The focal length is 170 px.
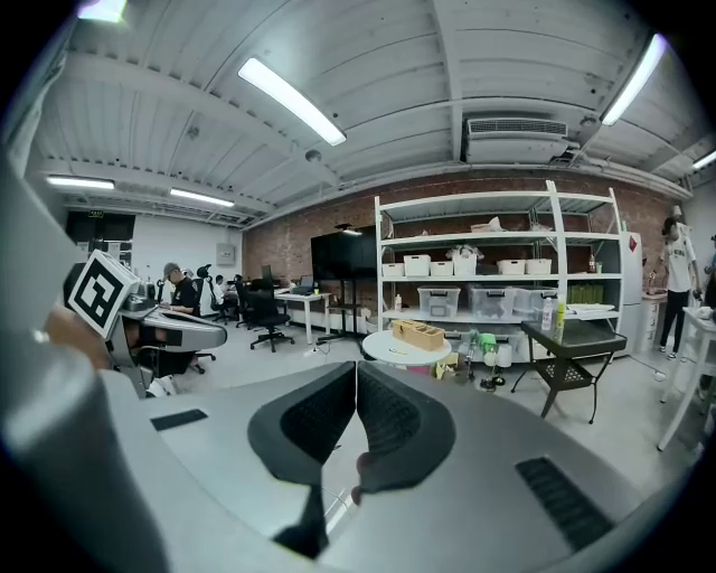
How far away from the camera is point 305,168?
2260mm

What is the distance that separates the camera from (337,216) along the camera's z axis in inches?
117.72

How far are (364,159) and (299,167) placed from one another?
1122mm

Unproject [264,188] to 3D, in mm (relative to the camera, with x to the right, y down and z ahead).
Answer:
(-2013, -2041, 3009)

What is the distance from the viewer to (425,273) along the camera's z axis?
168.9cm

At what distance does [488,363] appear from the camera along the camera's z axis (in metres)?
1.244

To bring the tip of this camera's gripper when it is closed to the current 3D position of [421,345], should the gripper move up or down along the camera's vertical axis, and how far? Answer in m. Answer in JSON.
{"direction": "down", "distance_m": 0.264}

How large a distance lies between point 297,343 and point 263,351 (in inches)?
21.80

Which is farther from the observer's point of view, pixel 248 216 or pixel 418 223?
pixel 248 216

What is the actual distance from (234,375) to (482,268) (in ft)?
9.476

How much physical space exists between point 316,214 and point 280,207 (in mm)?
1438

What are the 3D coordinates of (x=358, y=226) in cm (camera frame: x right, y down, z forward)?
(-2.7, -100.3, 279.8)

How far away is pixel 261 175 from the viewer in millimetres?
2475

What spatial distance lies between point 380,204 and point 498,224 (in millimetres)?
1754

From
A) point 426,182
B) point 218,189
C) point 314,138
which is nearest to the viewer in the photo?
point 314,138

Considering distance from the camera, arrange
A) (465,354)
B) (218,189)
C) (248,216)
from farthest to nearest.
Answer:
(248,216), (218,189), (465,354)

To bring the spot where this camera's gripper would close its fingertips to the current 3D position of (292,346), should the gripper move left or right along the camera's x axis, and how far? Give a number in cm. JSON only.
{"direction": "left", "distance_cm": 104.1}

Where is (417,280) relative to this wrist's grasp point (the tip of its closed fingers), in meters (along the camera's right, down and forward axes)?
(0.622, -0.106, 1.643)

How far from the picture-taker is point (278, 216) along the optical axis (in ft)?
12.071

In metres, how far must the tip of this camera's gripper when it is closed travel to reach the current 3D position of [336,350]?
2.381

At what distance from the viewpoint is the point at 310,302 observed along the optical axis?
334.0 cm

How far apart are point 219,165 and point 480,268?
156.00 inches

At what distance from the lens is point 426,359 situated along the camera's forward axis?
0.718 metres

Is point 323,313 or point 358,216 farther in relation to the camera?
point 323,313

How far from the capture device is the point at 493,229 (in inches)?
56.01

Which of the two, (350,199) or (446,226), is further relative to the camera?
(350,199)

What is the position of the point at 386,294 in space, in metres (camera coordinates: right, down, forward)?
(0.409, 0.148, 2.597)
